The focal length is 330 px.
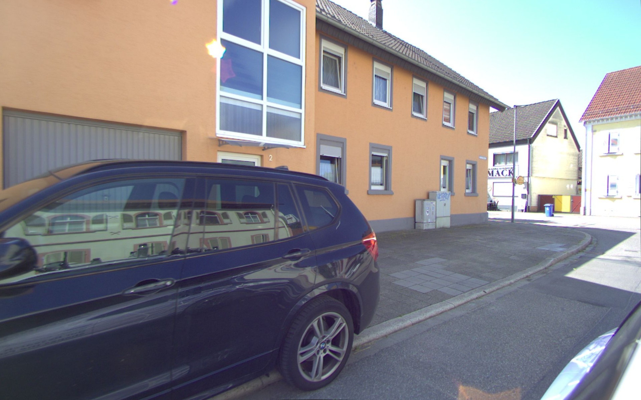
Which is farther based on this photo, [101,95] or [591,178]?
[591,178]

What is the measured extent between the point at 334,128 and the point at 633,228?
637 inches

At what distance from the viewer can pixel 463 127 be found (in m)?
15.2

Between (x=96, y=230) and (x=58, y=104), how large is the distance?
2887 mm

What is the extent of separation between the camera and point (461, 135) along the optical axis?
15.0 meters

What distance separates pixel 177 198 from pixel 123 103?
4.04 meters

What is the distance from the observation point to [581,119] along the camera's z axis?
26.0 meters

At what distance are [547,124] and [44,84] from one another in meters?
36.3

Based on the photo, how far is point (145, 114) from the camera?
210 inches

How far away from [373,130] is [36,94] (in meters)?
8.64

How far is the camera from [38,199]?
5.30ft

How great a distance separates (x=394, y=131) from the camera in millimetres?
11673

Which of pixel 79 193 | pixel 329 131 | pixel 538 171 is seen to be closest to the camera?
pixel 79 193

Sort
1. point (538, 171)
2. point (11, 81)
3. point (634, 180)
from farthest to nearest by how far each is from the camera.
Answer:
1. point (538, 171)
2. point (634, 180)
3. point (11, 81)

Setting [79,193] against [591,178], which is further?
[591,178]

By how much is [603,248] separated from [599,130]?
21699 mm

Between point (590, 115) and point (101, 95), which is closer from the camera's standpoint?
point (101, 95)

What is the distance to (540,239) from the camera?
33.7 feet

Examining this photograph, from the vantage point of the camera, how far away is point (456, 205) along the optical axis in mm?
14871

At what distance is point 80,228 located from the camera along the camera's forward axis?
2.85 m

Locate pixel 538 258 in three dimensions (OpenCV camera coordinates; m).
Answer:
(5.08, 1.36, 7.59)

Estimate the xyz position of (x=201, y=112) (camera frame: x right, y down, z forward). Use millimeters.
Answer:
(-2077, -1460, 5992)

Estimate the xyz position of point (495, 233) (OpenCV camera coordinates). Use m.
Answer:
(6.09, 1.24, 11.26)
